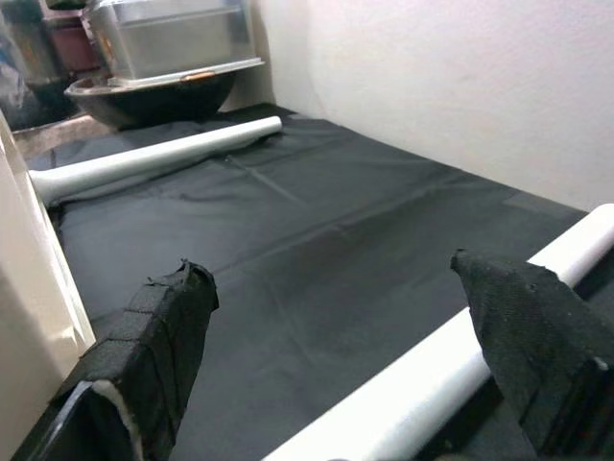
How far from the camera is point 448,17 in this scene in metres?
0.493

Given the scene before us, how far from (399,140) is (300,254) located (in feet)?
1.067

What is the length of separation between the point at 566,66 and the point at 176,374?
0.483m

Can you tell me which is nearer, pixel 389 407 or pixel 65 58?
pixel 389 407

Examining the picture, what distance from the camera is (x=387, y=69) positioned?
0.599 meters

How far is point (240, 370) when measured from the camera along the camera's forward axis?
274mm

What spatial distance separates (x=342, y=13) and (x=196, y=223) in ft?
1.394

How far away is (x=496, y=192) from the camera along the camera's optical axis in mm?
471

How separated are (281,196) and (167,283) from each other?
42.4 centimetres

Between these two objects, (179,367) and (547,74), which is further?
(547,74)

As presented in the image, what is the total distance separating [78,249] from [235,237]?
177 millimetres

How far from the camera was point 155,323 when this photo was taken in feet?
0.233

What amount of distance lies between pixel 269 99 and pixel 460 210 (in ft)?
1.978

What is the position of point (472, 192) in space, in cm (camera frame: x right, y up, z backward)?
(19.8, 4.5, -47.6)

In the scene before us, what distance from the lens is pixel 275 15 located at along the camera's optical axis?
0.784 m

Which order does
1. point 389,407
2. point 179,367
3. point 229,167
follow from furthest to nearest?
point 229,167
point 389,407
point 179,367

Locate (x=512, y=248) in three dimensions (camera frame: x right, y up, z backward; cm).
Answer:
(19.4, -1.8, -37.3)

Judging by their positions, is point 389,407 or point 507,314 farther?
point 389,407

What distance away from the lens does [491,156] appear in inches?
19.82

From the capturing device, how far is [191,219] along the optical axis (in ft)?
1.552

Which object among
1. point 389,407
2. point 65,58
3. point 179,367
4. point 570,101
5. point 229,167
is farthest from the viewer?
point 65,58

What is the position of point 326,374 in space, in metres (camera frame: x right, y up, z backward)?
(0.011, -0.098, -0.266)

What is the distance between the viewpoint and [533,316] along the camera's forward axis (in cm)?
7.4
